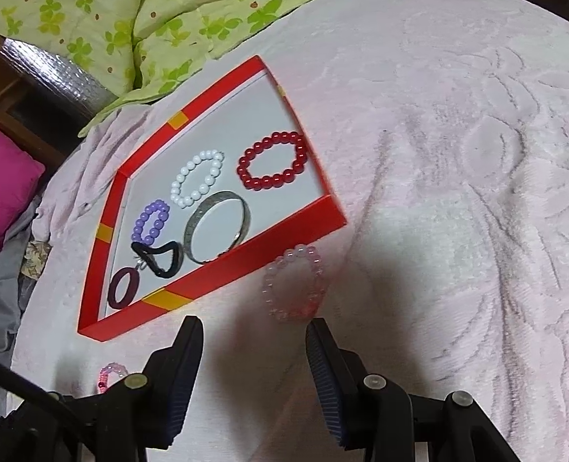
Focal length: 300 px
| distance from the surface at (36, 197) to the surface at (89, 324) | 73cm. |
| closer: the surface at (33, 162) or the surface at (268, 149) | The surface at (268, 149). |
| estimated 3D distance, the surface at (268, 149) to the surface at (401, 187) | 12cm. |
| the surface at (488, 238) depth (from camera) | 13cm. |
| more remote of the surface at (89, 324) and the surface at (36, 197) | The surface at (36, 197). |
